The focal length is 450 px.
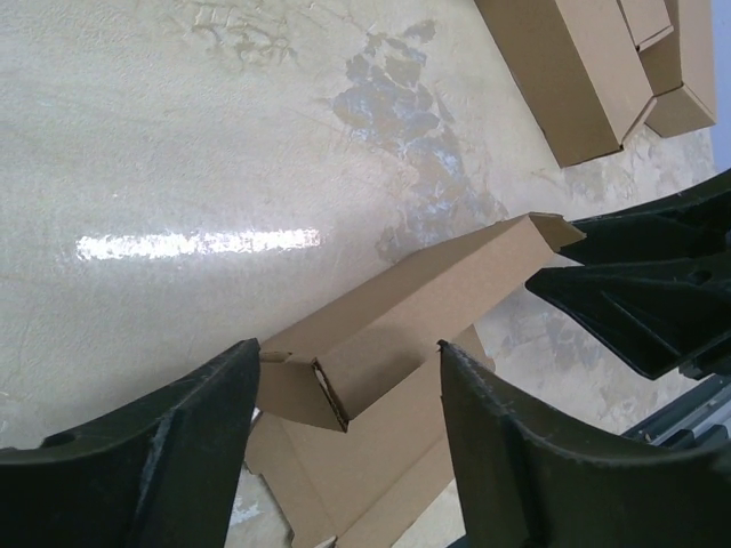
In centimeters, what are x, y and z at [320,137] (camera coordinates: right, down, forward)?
(-2.8, -7.6, 24.2)

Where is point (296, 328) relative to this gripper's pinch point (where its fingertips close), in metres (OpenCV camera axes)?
(-0.027, -0.001, 0.059)

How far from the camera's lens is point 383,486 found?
9.66 inches

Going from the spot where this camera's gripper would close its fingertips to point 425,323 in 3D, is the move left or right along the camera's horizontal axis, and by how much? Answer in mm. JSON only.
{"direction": "right", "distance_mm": 27}

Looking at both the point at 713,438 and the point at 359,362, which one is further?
the point at 713,438

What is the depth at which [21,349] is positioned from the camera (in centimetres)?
15.9

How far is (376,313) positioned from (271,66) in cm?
14.9

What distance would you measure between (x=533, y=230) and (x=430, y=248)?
0.210ft

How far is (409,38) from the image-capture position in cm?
28.8

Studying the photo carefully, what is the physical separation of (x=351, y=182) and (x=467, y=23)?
173 mm

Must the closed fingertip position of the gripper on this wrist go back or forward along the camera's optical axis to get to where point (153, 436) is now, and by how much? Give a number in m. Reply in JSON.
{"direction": "back", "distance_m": 0.074}

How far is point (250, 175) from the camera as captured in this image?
8.54 inches

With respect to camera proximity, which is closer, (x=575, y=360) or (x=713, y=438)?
(x=575, y=360)

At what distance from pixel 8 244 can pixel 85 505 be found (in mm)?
147

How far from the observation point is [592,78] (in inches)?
12.72

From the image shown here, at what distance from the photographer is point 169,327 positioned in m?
0.19

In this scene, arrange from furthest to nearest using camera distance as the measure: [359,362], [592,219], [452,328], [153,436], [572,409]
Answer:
[572,409] > [592,219] > [452,328] > [359,362] > [153,436]

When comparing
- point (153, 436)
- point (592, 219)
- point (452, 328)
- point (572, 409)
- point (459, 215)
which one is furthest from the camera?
point (572, 409)

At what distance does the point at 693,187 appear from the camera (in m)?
0.23

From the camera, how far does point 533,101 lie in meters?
0.35

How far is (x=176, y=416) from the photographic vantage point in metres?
0.09

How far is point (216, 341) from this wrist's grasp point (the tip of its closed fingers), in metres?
0.08

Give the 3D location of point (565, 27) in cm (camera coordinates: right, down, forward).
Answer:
(13.6, -17.5, 30.9)

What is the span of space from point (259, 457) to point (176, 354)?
6.2 cm

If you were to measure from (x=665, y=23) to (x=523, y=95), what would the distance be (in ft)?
0.61

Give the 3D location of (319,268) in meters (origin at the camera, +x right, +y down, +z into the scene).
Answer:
(-0.028, -0.005, 0.234)
